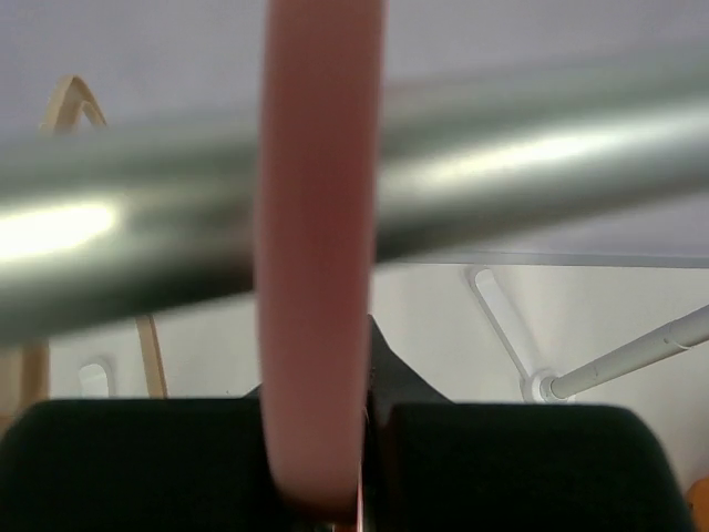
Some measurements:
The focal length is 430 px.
From the camera, how far is the point at [586, 453]?

1.2 inches

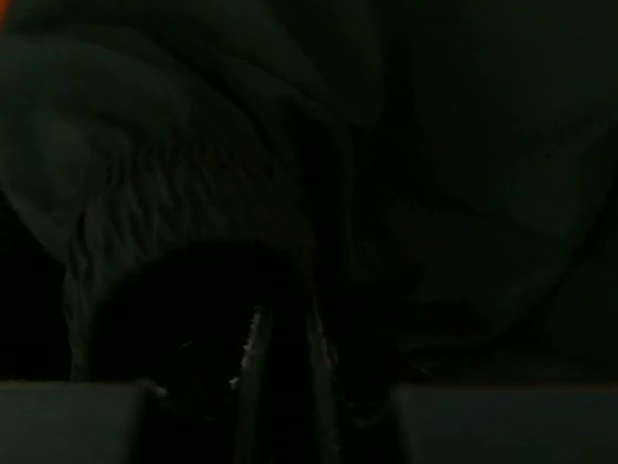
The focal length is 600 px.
From the camera, how far is the point at [506, 195]?

6.0 inches

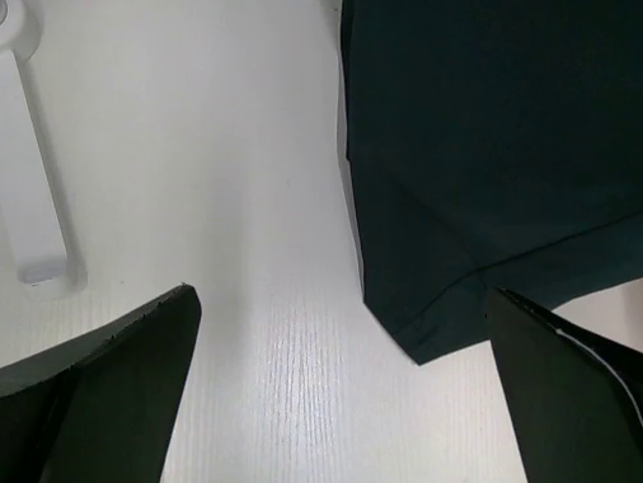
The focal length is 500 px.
From the camera, how far is the point at [268, 29]?

15.5 inches

